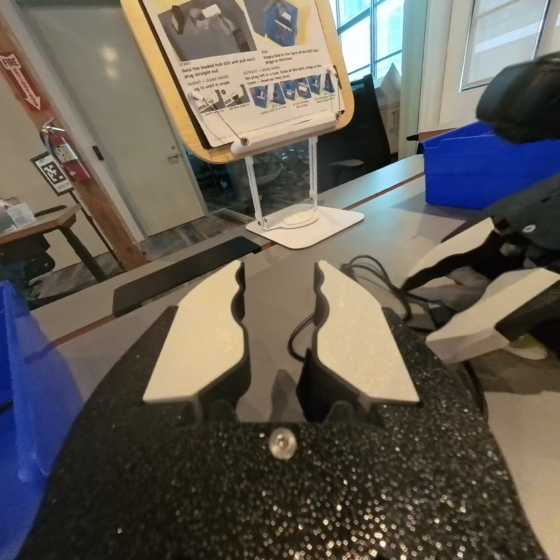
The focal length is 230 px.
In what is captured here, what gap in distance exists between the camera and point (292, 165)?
343.1cm

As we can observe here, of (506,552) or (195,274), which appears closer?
(506,552)

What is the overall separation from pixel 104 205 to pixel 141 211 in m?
1.450

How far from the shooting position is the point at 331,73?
0.422 meters

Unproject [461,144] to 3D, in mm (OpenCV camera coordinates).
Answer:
(257, -192, 333)

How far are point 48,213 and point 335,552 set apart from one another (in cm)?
233.4

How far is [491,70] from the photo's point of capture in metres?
2.953

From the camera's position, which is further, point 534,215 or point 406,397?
point 534,215

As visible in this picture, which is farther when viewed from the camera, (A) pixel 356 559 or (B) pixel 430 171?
(B) pixel 430 171

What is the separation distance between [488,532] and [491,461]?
16mm

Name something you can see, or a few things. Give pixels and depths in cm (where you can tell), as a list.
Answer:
- black strip (181, 272): 41.4 cm
- blue bin (472, 178): 34.4 cm
- white stand (306, 227): 45.2 cm
- cable (382, 270)

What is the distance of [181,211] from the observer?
355.9cm

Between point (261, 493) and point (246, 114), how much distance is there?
0.431 meters

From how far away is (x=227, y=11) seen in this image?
1.093 ft

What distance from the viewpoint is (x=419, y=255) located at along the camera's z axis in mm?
297

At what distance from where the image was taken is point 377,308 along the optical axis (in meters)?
0.093

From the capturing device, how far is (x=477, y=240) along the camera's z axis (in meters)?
0.183

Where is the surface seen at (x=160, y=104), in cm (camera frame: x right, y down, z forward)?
(-151.9, -224.1, 299.6)
